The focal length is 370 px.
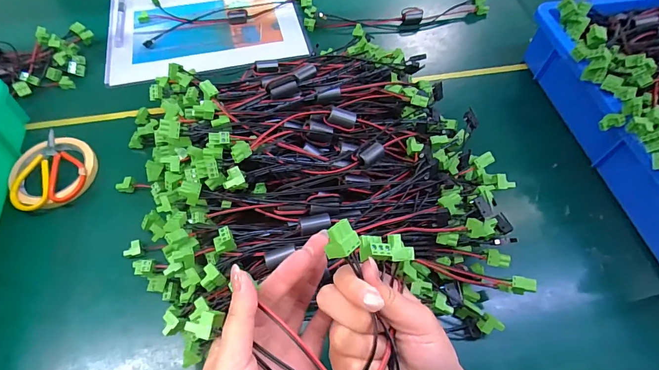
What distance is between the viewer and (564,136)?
495 millimetres

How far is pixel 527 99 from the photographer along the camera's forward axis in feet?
1.751

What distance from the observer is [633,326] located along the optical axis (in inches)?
15.55

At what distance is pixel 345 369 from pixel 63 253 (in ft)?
1.144

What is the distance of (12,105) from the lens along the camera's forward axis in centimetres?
42.0

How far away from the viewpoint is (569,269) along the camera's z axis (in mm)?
413

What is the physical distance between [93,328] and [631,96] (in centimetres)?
58.0

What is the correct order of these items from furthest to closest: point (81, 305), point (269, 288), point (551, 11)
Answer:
point (551, 11) → point (81, 305) → point (269, 288)

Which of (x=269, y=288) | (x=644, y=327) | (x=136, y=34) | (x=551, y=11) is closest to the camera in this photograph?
(x=269, y=288)

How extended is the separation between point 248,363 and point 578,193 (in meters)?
0.426

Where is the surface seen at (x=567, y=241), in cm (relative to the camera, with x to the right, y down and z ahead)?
(25.7, 6.2, 42.8)

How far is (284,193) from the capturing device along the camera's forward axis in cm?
35.4

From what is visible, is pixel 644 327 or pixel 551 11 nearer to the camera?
pixel 644 327

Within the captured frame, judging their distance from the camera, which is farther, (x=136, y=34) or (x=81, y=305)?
(x=136, y=34)

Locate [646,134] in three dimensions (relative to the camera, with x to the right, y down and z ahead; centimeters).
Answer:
(30.2, -4.9, 38.3)

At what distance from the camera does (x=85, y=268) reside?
1.229 feet

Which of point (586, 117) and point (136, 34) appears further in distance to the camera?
point (136, 34)

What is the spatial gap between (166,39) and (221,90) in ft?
0.733

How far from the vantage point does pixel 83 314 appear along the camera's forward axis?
34.9cm

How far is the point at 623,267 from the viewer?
41.5 cm

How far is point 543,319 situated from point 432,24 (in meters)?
0.463

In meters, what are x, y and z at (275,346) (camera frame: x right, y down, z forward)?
(-0.035, 0.103, 0.231)

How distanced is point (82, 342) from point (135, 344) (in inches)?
2.13
